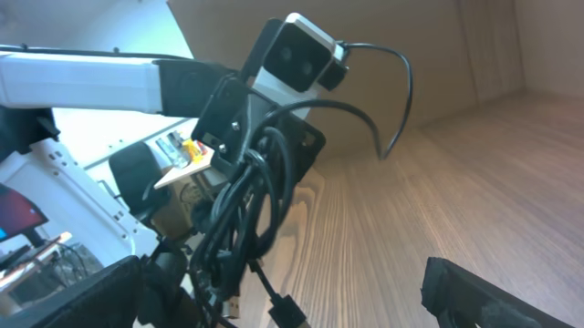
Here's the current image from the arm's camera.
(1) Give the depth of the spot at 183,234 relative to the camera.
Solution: 269.4 centimetres
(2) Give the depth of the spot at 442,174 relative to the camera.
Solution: 56.1 centimetres
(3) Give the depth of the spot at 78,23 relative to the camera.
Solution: 224.5 centimetres
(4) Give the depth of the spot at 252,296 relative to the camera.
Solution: 49.4 centimetres
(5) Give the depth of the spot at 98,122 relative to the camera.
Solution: 266.0 centimetres
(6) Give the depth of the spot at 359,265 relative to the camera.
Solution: 44.7 centimetres
